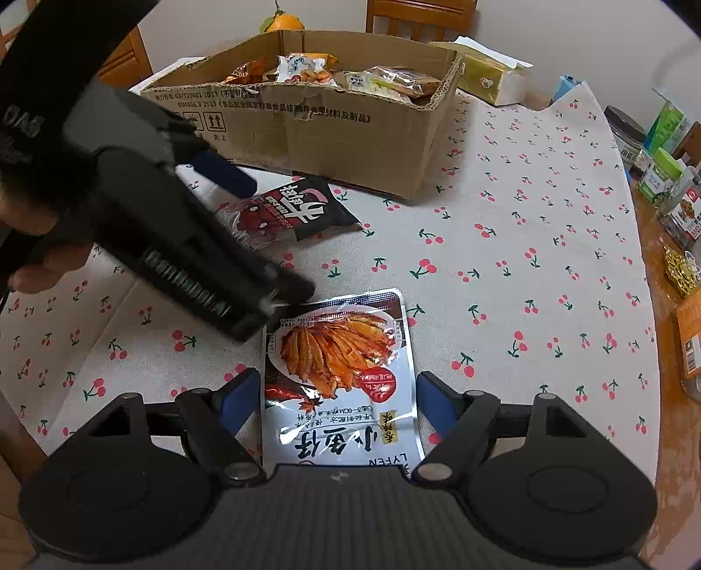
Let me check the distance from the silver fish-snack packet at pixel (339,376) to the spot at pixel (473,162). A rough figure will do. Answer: Roughly 24cm
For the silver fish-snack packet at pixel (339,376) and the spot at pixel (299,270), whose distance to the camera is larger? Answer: The spot at pixel (299,270)
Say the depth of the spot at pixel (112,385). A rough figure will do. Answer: Roughly 15cm
